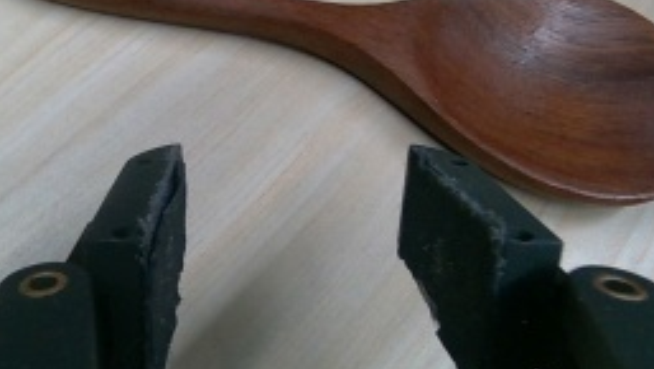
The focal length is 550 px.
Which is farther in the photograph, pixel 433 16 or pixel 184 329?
pixel 433 16

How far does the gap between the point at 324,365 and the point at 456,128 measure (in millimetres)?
73

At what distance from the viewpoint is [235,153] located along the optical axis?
151 mm

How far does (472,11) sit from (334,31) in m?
0.047

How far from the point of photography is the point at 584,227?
17.1 cm

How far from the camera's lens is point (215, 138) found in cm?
15.2

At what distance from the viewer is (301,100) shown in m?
0.164

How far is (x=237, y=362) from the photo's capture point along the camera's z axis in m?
0.131

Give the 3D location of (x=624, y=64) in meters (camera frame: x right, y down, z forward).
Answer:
(0.091, -0.038, 0.184)

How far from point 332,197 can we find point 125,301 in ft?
0.287

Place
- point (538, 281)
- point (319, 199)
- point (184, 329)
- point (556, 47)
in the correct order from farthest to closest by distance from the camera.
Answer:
point (556, 47) > point (319, 199) > point (184, 329) > point (538, 281)

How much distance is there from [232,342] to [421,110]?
8.2cm

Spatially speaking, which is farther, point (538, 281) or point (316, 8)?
point (316, 8)

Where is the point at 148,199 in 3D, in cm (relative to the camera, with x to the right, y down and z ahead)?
(-2.7, 0.2, 8.1)

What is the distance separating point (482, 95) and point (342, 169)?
0.155 ft

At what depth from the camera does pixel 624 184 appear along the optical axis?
6.50 inches

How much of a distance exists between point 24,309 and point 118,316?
13 millimetres

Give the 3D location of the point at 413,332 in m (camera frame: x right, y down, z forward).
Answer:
(0.021, 0.037, 0.146)

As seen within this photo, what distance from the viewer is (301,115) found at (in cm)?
16.2

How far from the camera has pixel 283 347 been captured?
0.135 metres

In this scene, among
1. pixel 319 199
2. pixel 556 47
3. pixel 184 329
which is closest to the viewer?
pixel 184 329

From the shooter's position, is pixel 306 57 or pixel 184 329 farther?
pixel 306 57

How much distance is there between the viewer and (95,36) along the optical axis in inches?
6.08
